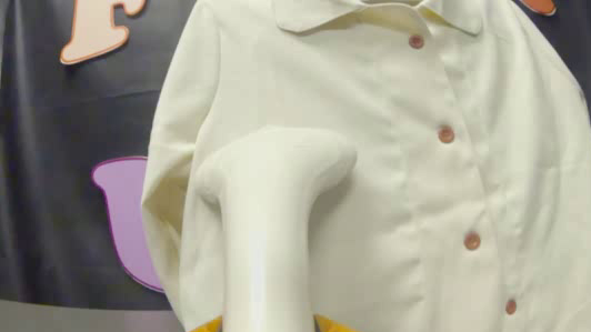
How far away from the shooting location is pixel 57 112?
2.036ft

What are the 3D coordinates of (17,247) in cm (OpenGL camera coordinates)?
(-53.7, -18.3, -53.9)

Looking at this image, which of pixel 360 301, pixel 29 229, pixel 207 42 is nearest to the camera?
pixel 360 301

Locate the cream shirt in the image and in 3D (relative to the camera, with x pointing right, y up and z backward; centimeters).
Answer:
[433,195], at (10.6, -2.6, -26.3)

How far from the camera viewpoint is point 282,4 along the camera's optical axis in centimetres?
30.1

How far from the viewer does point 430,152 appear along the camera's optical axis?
0.273 metres

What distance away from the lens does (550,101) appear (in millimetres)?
310

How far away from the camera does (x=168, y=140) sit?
0.262 m

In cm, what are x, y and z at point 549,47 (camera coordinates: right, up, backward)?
(30.8, 16.2, -33.6)

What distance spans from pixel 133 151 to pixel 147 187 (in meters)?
0.418

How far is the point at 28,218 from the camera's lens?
1.918ft

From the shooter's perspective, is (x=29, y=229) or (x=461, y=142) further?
(x=29, y=229)

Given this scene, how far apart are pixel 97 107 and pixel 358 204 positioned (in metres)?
0.592

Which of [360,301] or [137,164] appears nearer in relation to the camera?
[360,301]

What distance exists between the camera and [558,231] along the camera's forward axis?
268 millimetres

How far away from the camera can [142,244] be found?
2.024 ft

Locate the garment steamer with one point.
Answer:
(267, 273)

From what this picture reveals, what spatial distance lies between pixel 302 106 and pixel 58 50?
67.2cm

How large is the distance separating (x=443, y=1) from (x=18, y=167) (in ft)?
2.595
